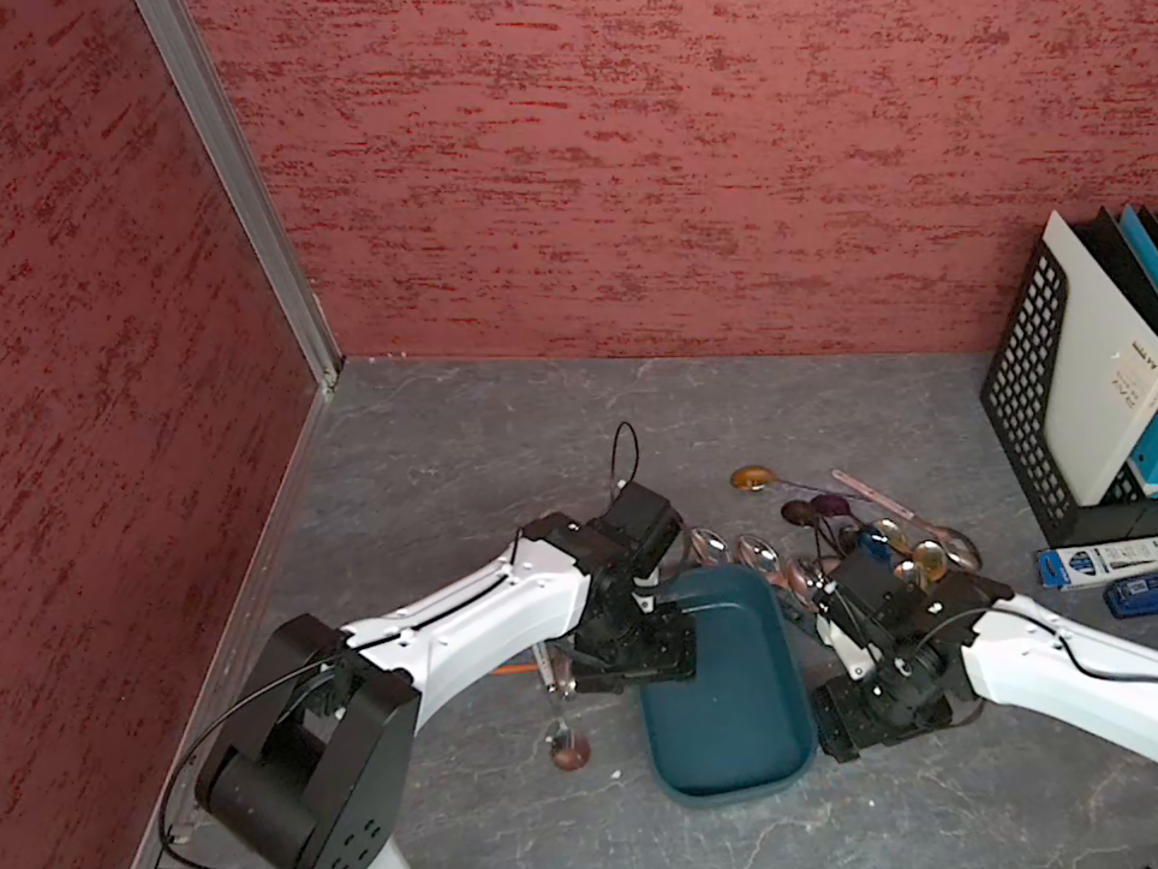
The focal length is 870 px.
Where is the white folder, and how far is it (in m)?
(1111, 364), 0.872 m
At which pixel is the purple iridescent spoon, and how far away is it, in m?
(824, 505), 1.077 m
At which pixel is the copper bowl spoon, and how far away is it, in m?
(571, 750), 0.865 m
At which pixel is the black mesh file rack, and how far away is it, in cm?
(1027, 394), 106.7 cm
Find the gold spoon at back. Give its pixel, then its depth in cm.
(758, 477), 111.3 cm
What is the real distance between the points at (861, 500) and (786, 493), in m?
0.095
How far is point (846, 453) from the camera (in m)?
1.137
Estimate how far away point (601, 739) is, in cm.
89.4
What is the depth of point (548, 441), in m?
1.146
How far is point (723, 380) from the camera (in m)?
1.218
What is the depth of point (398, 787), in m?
0.481
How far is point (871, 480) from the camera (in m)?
1.097
